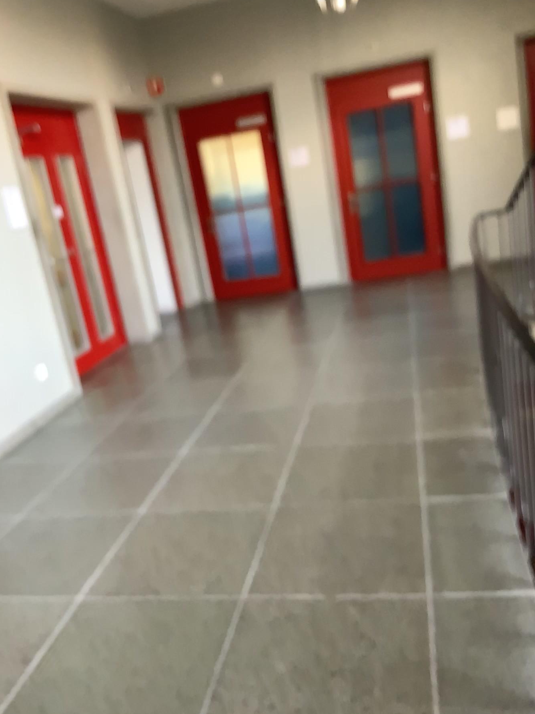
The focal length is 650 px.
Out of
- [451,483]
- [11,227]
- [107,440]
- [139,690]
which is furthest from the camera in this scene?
[11,227]

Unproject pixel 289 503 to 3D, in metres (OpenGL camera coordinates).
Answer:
(0.11, -0.70, -3.11)

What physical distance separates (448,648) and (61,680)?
1.28 m

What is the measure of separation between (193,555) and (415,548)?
0.93 metres

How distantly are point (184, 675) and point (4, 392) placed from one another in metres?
2.94

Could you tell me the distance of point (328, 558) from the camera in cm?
264

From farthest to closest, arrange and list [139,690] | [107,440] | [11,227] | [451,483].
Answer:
[11,227] > [107,440] > [451,483] > [139,690]

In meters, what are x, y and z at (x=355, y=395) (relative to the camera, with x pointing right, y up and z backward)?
(0.58, -0.26, -4.31)

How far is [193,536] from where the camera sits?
295 cm

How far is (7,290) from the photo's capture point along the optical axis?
4.68 meters

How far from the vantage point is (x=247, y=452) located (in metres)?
3.73

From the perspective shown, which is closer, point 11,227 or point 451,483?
point 451,483

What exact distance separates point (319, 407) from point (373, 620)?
204 centimetres

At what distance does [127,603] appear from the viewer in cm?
255

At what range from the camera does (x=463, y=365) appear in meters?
4.57

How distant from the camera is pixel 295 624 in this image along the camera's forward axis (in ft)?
7.52

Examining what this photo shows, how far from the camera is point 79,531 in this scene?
3.16 meters

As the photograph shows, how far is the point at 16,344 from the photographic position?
186 inches

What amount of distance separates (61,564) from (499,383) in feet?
6.76

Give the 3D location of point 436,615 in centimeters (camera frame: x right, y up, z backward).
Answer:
(57, -87, -223)

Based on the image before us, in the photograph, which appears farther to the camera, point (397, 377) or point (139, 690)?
point (397, 377)

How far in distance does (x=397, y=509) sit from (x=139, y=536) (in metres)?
1.18

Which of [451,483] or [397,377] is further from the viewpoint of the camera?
[397,377]
